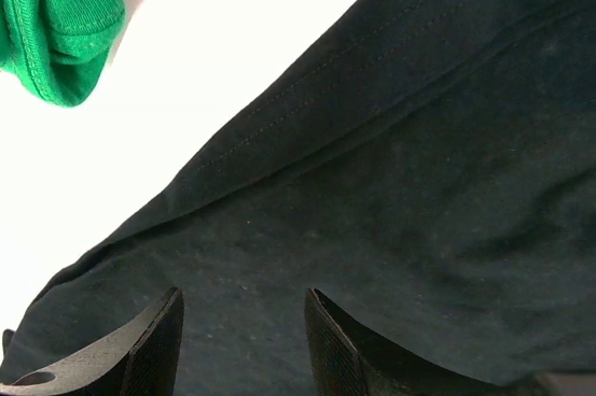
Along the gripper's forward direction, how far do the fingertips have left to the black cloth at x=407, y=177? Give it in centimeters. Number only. 3.6
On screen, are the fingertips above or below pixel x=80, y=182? Below.
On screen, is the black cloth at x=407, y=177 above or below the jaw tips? Above.
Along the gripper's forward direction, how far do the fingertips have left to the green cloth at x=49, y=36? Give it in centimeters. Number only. 4.2
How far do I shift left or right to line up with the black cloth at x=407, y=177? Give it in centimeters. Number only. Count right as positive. 6.0
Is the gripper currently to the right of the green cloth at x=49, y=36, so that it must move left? Yes.
